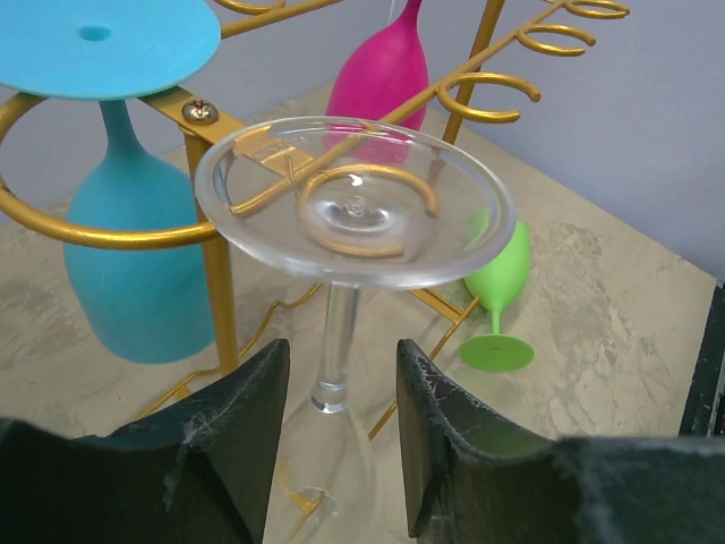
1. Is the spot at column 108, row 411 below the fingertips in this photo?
yes
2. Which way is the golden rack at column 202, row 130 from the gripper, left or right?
left
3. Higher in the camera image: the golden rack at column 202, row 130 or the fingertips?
the golden rack at column 202, row 130
